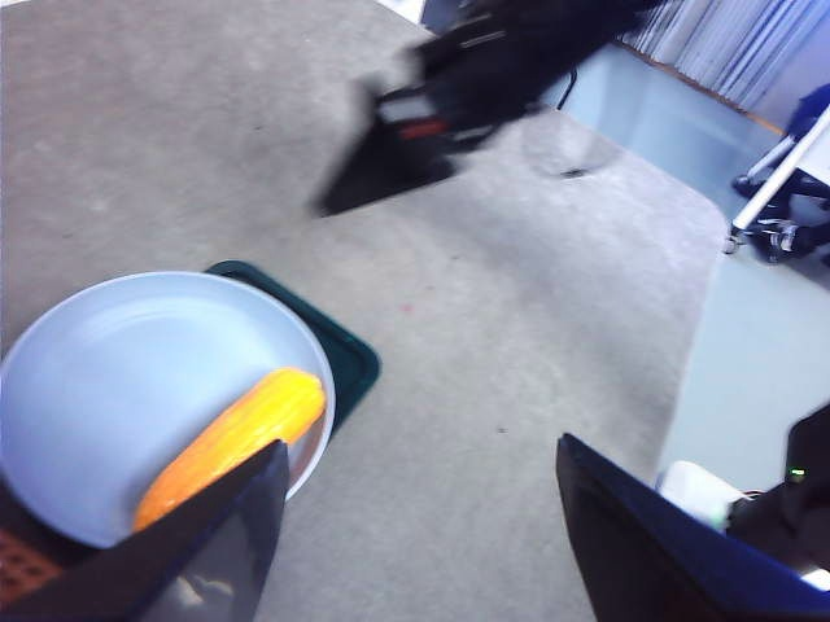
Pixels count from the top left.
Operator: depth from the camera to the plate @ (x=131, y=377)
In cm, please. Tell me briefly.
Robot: Looks like 41.2 centimetres.
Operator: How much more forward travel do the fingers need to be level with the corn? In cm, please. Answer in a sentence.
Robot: I'd say 20.6 centimetres.
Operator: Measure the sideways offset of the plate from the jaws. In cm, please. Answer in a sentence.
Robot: My estimate is 20.5 centimetres left.
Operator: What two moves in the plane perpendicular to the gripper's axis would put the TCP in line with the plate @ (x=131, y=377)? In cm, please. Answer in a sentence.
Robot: It's 20.5 centimetres left and 11.6 centimetres down in the gripper's frame.
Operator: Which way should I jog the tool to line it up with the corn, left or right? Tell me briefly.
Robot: The corn? left.
